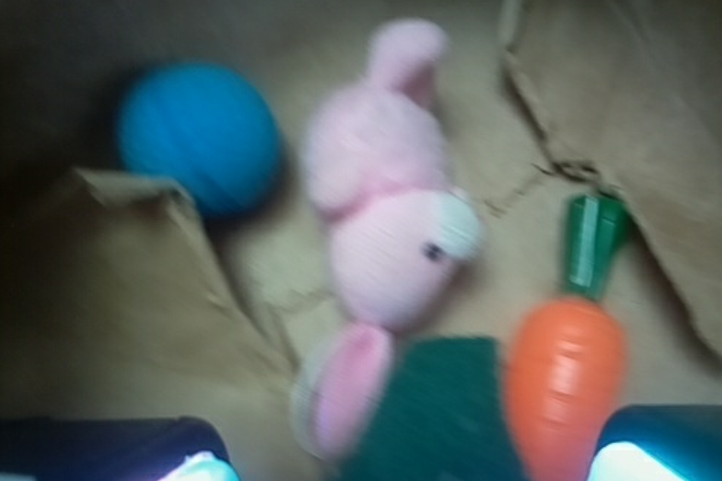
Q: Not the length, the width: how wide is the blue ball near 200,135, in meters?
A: 0.041
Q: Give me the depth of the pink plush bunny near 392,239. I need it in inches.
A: 4.4
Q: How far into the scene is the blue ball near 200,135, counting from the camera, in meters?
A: 0.113
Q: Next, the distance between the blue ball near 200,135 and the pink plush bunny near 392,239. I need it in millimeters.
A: 52
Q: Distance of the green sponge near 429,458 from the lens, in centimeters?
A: 9.3
